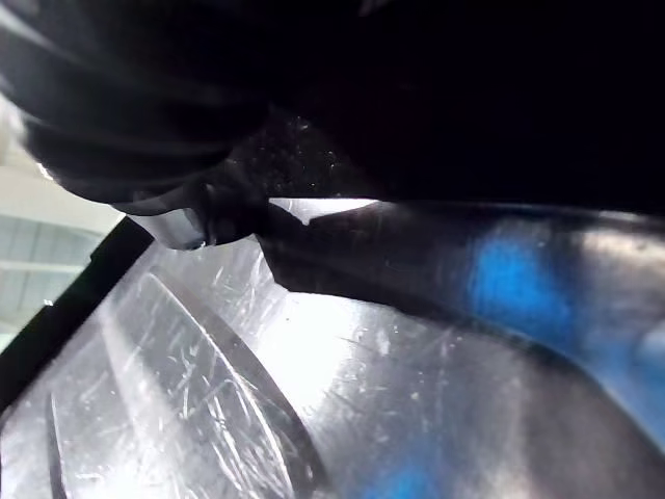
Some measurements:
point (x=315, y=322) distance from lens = 8.2 cm
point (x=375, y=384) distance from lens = 6.6 cm
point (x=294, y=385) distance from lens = 7.7 cm
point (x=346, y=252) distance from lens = 8.4 cm
